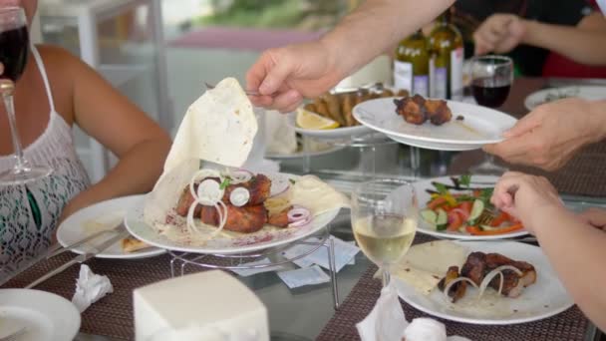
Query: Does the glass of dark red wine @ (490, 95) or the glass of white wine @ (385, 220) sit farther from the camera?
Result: glass of dark red wine
